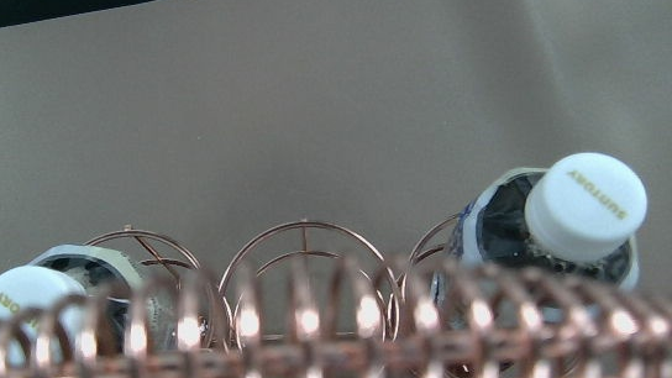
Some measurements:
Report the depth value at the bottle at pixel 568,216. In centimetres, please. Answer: 17.5cm
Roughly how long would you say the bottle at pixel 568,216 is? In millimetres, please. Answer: 59mm
